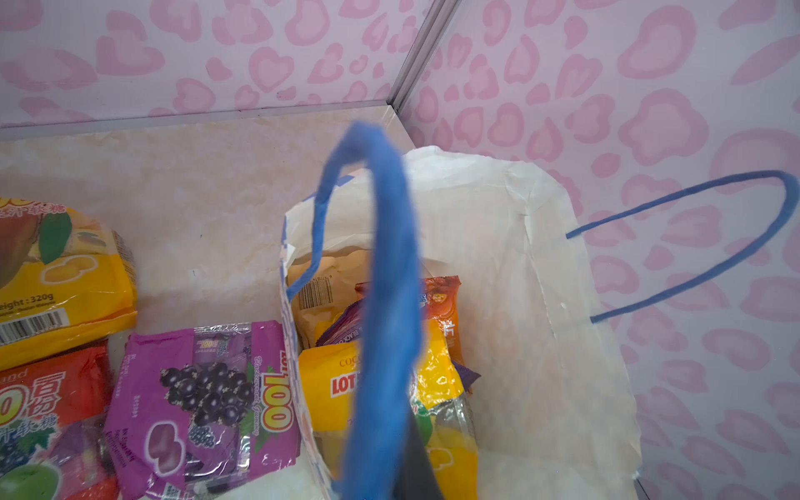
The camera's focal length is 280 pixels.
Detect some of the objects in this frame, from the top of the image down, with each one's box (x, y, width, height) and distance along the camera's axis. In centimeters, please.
1. brown snack package: [287, 249, 83, 99], 34.0 cm
2. orange snack bag: [355, 276, 111, 89], 32.9 cm
3. yellow candy bag: [299, 320, 179, 180], 22.5 cm
4. purple candy bag: [105, 321, 195, 179], 25.3 cm

